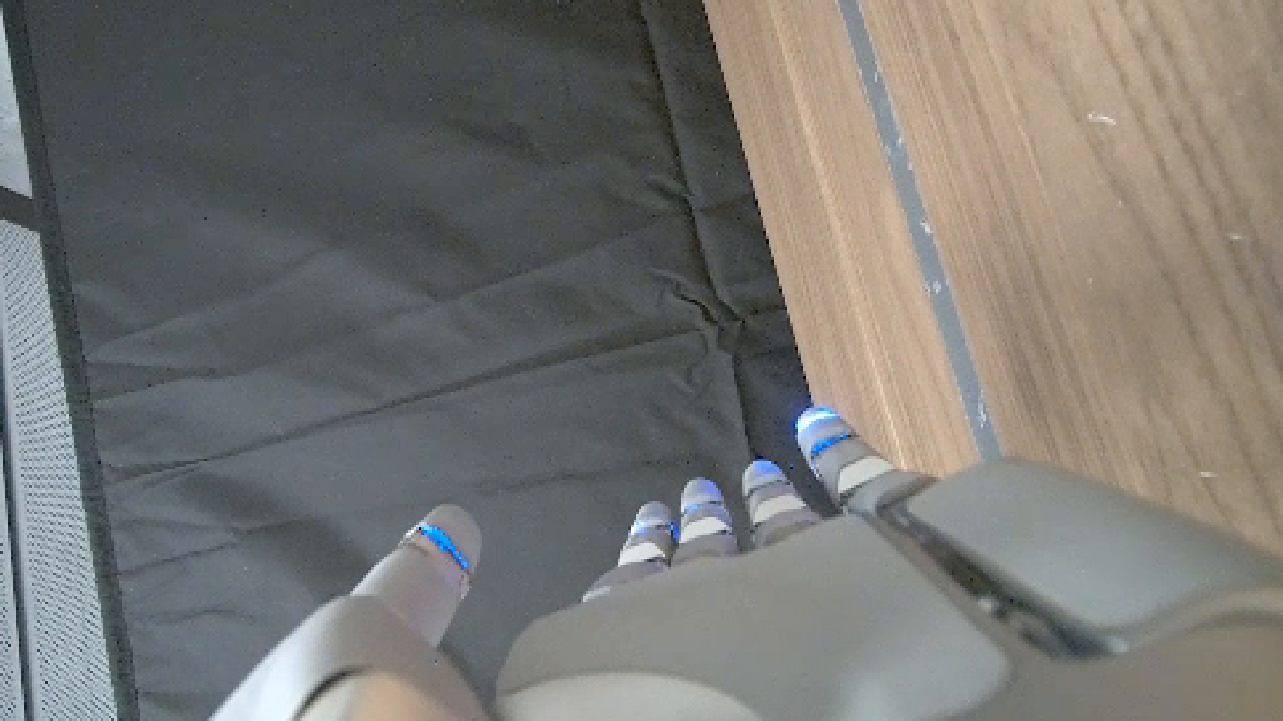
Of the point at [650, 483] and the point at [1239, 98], the point at [1239, 98] is lower.
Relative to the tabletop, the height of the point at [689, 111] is 3.4 centimeters.
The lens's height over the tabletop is 11.7 centimeters.
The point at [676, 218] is 7.0 centimeters above the tabletop.
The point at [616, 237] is 13.0 centimeters above the tabletop.
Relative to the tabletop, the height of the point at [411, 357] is 37.3 centimeters.
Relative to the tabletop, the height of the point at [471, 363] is 30.9 centimeters.
